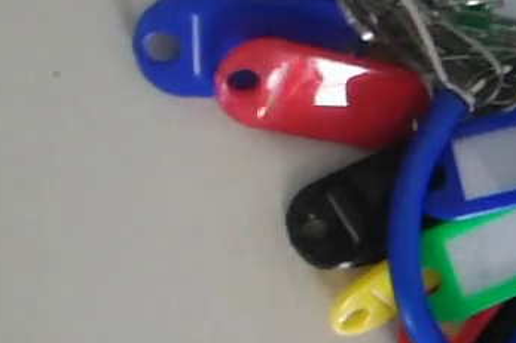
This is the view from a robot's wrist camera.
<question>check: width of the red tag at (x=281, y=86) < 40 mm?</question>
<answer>yes</answer>
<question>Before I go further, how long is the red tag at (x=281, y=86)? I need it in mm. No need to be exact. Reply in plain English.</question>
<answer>The maximum extent of the red tag at (x=281, y=86) is roughly 45 mm.</answer>
